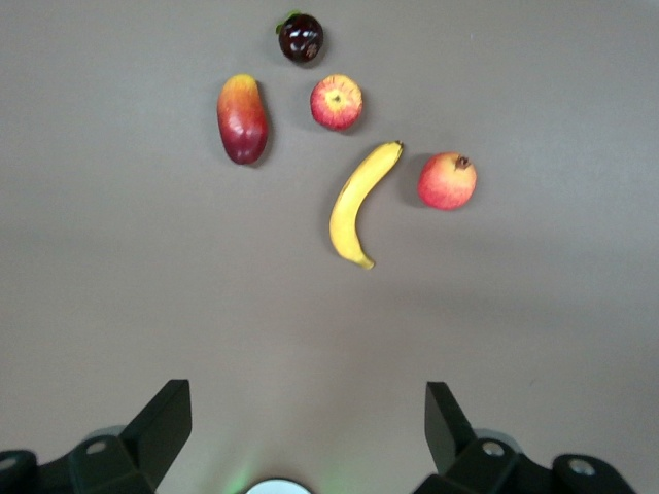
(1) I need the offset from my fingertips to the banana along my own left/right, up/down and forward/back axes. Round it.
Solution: 8 cm right; 16 cm up; 41 cm forward
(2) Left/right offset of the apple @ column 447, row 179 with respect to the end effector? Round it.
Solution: 16 cm right
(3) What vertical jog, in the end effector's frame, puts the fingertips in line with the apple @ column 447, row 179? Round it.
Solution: 12 cm up
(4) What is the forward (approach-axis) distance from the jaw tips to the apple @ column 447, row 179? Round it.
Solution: 37 cm
